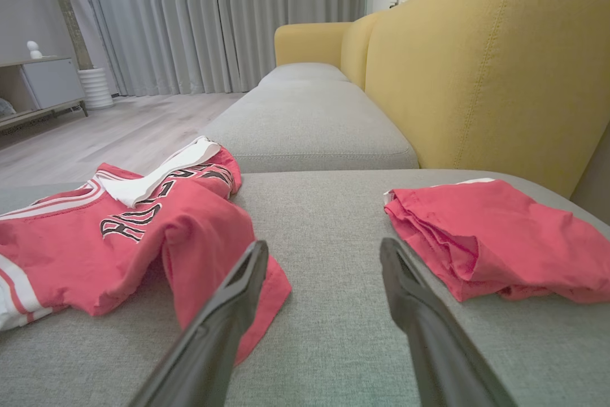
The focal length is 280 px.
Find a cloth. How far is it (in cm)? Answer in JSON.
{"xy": [130, 191], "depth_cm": 30.8}
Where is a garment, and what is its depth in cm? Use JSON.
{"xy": [501, 245], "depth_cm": 19.6}
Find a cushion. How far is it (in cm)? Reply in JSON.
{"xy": [303, 125], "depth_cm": 67.6}
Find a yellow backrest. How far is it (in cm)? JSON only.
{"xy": [496, 77], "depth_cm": 46.5}
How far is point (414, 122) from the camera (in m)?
0.710
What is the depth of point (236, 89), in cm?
333.2
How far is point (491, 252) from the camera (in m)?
0.178
